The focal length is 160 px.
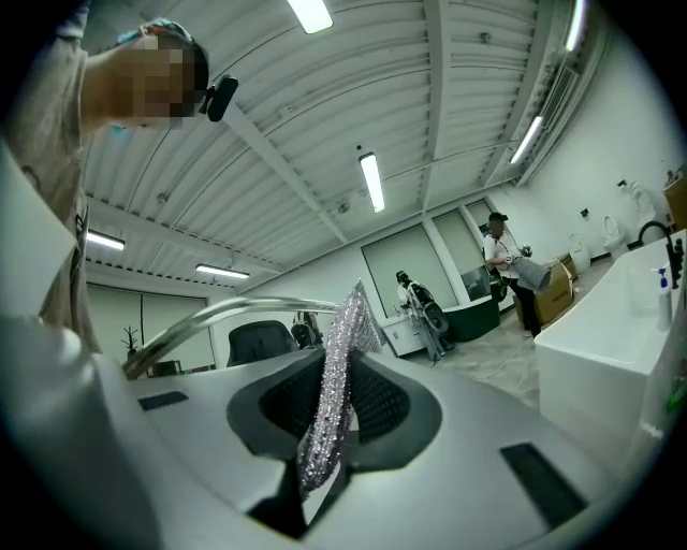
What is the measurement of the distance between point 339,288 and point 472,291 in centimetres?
299.2

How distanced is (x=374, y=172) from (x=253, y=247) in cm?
261.5

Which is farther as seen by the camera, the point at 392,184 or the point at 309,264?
the point at 309,264

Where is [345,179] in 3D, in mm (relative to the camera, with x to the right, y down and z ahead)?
(40, -1320, 2181)

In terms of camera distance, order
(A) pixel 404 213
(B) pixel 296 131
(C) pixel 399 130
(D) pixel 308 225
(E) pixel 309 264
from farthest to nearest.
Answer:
(E) pixel 309 264 → (A) pixel 404 213 → (D) pixel 308 225 → (C) pixel 399 130 → (B) pixel 296 131

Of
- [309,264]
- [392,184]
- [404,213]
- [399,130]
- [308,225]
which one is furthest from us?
[309,264]

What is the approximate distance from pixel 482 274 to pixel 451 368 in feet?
8.049

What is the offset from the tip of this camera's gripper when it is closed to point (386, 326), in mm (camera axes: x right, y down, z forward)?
(799, 933, 2633)

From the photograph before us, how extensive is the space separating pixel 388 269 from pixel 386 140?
2511 millimetres

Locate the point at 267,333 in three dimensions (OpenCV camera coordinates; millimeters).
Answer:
(-344, 291, 682)

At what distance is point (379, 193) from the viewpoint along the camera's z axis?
7.112 feet

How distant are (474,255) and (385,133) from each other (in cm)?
309.5

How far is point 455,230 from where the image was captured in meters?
3.236

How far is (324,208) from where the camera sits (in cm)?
239.2

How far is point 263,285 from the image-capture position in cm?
441.5

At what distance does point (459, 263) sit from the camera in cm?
309.0

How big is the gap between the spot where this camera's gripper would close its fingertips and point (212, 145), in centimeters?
205.3

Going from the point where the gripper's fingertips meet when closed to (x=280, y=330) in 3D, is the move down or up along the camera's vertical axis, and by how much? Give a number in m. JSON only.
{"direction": "down", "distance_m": 0.233}

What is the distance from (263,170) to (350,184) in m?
1.257

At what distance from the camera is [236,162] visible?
4.537ft

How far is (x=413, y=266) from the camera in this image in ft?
11.146

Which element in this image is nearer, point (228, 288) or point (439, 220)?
point (439, 220)

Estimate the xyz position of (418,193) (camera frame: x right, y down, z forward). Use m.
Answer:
(1.552, -1.572, 2.967)

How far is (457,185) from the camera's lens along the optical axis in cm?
290.8

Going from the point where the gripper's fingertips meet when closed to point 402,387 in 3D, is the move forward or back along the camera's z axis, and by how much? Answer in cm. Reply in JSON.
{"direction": "back", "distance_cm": 3.8}

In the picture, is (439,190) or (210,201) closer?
(210,201)

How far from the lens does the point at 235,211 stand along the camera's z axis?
2003mm
